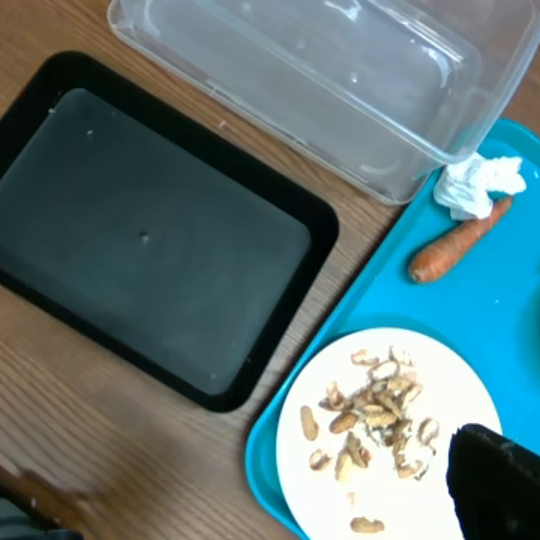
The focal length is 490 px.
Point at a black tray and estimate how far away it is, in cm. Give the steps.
Location: (105, 207)
Opposite edges: (75, 327), (198, 125)
Span in pixels = √((198 − 75)² + (327 − 125)²) = 237 px
True span ≈ 19.1 cm
Distance from the camera = focal length × true span ÷ span in pixels = 490 × 19.1 ÷ 237 = 39.5 cm
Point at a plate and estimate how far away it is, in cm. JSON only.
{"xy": [408, 503], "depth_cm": 38.3}
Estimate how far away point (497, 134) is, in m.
0.454
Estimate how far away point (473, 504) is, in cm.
8.7
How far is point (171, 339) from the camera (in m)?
0.388
